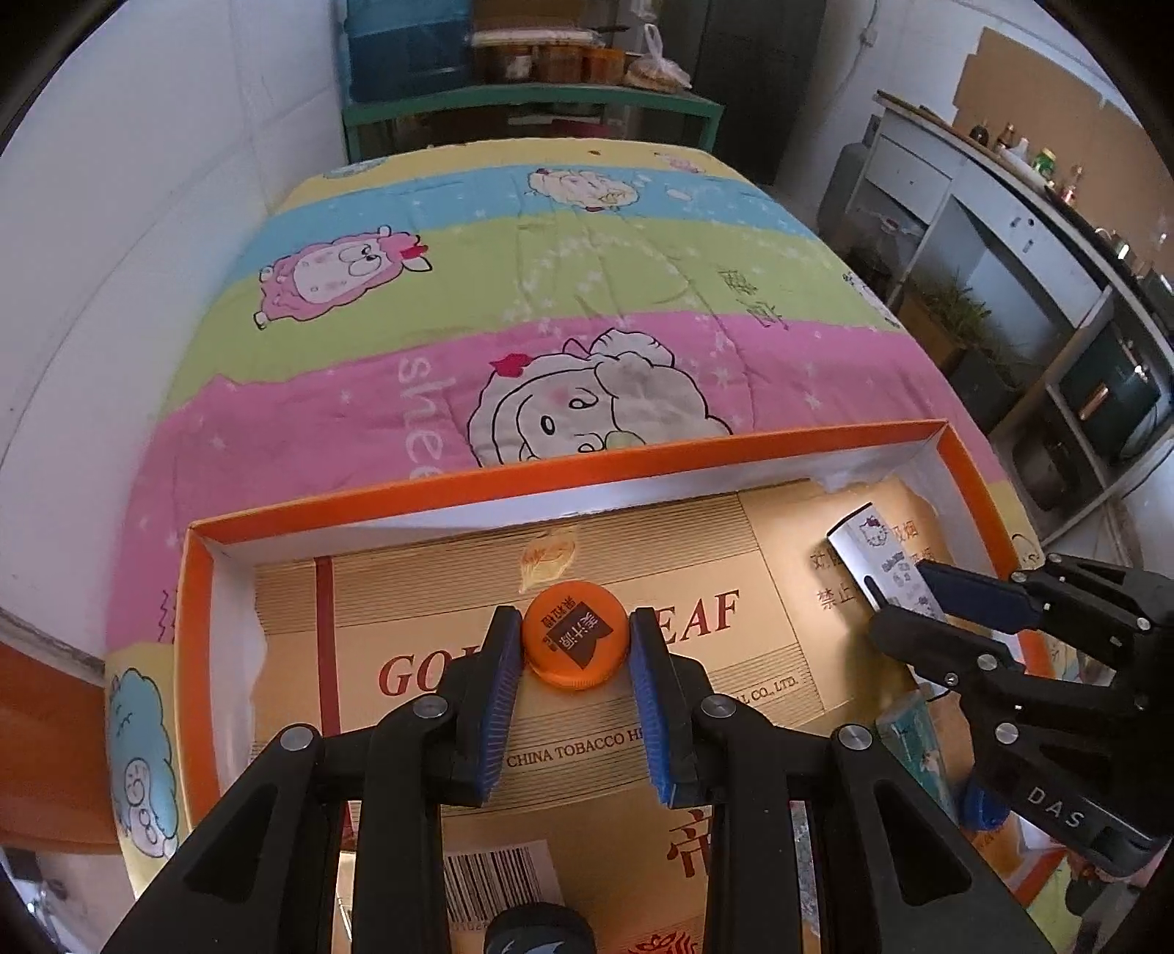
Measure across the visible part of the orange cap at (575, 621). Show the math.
Physical size ~ 3.0 cm
Endpoints: (575, 580), (575, 689)
Size in the image = 689 - 580 = 109 px
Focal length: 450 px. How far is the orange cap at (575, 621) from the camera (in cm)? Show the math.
Distance from the camera = focal length * physical size / size in the image = 450 * 3.0 / 109 = 12.4 cm
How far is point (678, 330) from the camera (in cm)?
21.0
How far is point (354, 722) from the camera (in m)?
0.109
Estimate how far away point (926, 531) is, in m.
0.161
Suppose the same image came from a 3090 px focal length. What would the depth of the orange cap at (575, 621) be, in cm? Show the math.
Distance from the camera = focal length * physical size / size in the image = 3090 * 3.0 / 109 = 85.0 cm
